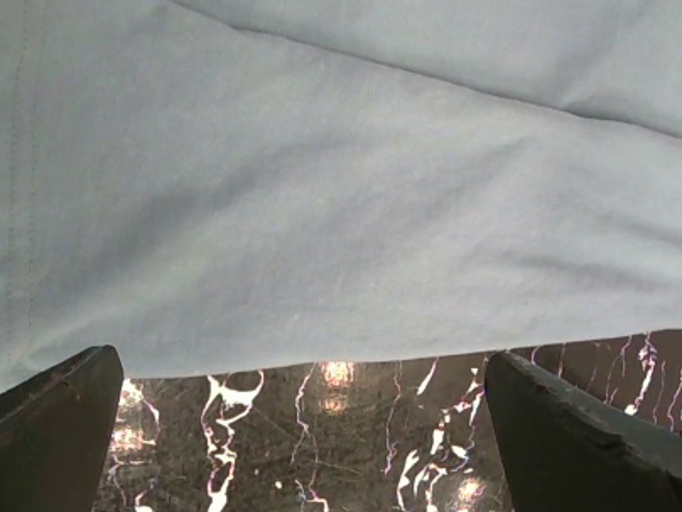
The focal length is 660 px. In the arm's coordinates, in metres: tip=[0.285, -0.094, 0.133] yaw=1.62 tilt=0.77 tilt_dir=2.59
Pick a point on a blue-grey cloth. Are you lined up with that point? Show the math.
Blue-grey cloth: at (194, 193)
Spot straight below the gripper: (156, 258)
Gap right in the picture ≈ 0.016 m
Gap up in the picture ≈ 0.023 m
Picture right, in the arm's axes = (cos(yaw), sin(yaw)) = (cos(1.62), sin(1.62)) = (-0.049, 0.999)
Picture up, in the arm's axes = (-sin(yaw), cos(yaw)) = (-0.999, -0.049)
Move = gap right · picture right + gap up · picture up = 0.016 · (-0.049, 0.999) + 0.023 · (-0.999, -0.049) = (-0.024, 0.015) m
Target = tip + move = (0.285, -0.094) + (-0.024, 0.015) = (0.261, -0.079) m
Distance to move = √((-0.024)² + 0.015²) = 0.028 m
Lined up (within 0.02 m)? 0.028 ≥ 0.02, so no
